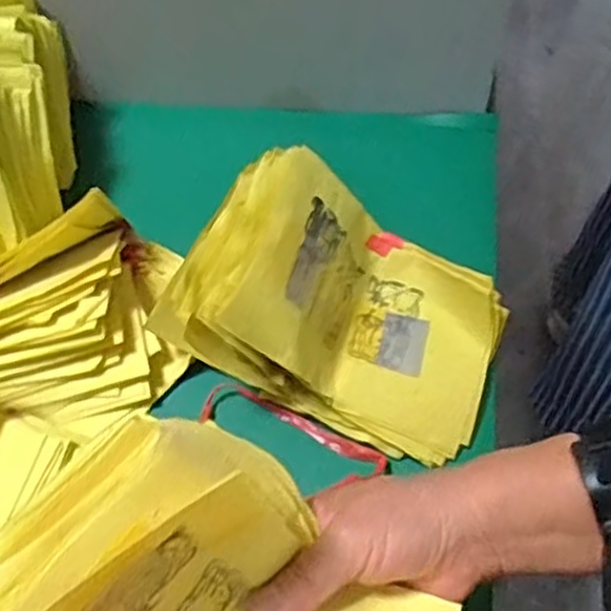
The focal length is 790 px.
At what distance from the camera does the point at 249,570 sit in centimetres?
35.3

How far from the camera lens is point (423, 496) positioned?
0.370 meters

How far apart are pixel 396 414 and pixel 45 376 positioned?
24.3 cm

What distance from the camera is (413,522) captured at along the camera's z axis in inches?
14.18

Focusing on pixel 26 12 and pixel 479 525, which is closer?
pixel 479 525

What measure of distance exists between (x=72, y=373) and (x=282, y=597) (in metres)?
0.268

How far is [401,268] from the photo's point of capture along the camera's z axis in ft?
1.860

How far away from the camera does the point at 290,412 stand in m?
0.553

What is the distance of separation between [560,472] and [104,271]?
0.321 metres

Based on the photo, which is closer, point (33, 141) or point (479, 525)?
point (479, 525)

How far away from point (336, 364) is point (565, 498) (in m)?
0.207

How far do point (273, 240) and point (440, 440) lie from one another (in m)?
0.181

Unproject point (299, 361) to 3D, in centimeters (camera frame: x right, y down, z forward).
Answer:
(-0.3, 3.5, 49.0)

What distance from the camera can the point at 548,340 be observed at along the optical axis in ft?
4.642

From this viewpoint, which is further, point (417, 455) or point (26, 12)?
point (26, 12)

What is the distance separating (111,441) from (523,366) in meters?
1.169

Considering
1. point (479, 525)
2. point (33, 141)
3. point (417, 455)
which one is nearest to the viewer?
point (479, 525)

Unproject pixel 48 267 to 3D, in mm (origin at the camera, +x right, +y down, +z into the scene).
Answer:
(-177, -26, 556)

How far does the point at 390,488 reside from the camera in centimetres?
37.5

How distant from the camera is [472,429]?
1.768 feet

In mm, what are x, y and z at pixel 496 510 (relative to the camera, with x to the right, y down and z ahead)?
(89, 95, 364)

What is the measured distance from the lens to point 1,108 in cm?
56.4

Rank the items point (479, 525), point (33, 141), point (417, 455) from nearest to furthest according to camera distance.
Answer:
point (479, 525)
point (417, 455)
point (33, 141)
